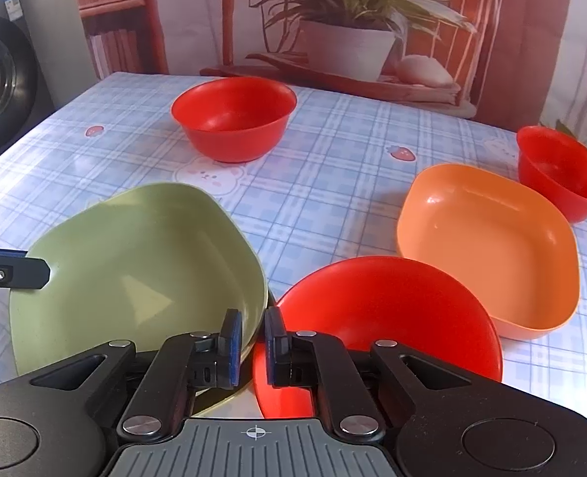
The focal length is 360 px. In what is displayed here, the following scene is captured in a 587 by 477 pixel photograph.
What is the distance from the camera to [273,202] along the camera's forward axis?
12.25 inches

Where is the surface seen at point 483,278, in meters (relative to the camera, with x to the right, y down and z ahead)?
(0.144, 0.031, 0.253)

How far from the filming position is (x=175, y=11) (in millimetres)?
527

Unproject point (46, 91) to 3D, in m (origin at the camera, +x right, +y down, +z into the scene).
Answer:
(-0.978, -0.598, 1.158)

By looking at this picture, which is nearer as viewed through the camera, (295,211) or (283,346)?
(283,346)

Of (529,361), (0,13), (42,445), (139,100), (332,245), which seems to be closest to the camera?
(42,445)

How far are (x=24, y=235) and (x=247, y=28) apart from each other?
1.505 feet

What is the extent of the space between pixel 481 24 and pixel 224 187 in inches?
17.37

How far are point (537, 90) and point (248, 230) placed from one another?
51.5cm

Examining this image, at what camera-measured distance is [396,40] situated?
1.582ft

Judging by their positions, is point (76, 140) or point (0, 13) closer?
point (76, 140)

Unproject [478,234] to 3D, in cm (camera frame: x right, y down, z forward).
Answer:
(15.4, -0.3, 27.9)

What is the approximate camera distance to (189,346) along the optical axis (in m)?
0.09

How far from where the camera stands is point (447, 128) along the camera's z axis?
405 mm

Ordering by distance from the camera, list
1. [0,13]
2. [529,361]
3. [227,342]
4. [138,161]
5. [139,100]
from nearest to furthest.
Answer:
1. [227,342]
2. [529,361]
3. [138,161]
4. [139,100]
5. [0,13]

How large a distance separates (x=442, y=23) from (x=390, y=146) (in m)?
0.25

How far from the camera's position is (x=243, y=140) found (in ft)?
1.02

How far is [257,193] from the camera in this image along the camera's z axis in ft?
1.04

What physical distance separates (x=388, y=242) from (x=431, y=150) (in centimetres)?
14.8

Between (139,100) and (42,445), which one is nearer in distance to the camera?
(42,445)

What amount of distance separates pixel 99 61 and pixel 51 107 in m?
0.83

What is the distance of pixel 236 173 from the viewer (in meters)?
0.34

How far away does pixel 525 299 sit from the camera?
0.780 feet
